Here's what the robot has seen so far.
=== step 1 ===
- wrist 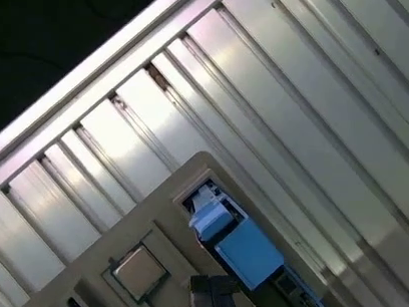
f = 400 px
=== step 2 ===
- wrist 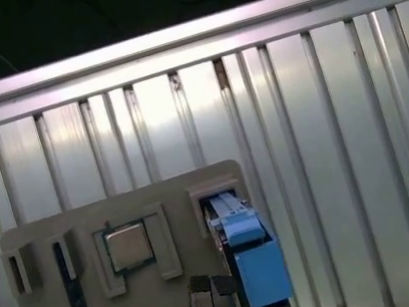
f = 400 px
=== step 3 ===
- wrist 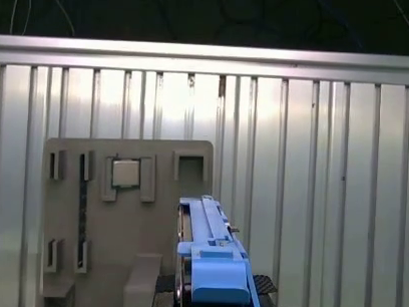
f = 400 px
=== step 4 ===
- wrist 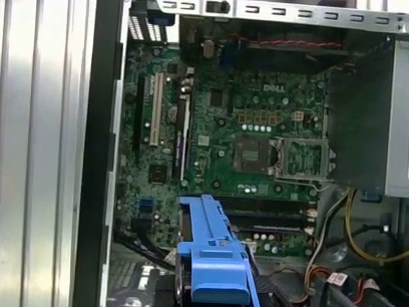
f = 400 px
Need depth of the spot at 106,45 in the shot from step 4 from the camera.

318 millimetres from the camera.

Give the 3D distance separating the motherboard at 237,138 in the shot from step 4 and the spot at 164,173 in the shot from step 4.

Around 97 millimetres, point to point.

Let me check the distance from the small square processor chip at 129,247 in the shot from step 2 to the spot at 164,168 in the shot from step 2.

Best guess: 70 millimetres.

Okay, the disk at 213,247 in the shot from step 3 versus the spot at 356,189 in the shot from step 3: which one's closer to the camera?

The disk at 213,247 in the shot from step 3 is the nearer one.

